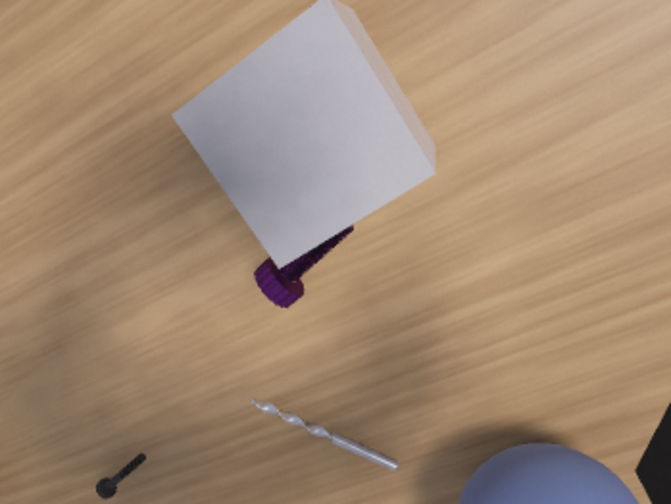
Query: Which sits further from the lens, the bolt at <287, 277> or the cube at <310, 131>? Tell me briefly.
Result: The bolt is deeper.
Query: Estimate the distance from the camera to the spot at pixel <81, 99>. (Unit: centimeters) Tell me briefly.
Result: Depth: 22.4 centimetres.
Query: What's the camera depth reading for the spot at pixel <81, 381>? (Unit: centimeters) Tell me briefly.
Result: Close to 26.5 centimetres.
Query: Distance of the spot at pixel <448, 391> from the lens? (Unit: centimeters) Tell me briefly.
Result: 23.8 centimetres or so.
